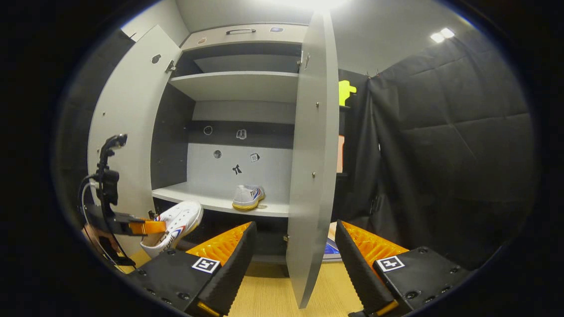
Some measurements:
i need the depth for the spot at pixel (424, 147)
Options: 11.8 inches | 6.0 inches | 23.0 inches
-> 23.0 inches
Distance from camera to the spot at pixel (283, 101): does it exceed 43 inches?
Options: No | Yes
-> No
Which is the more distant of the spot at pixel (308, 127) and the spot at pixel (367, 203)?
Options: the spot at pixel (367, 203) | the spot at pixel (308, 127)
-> the spot at pixel (367, 203)
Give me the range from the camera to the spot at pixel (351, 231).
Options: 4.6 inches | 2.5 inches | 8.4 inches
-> 4.6 inches
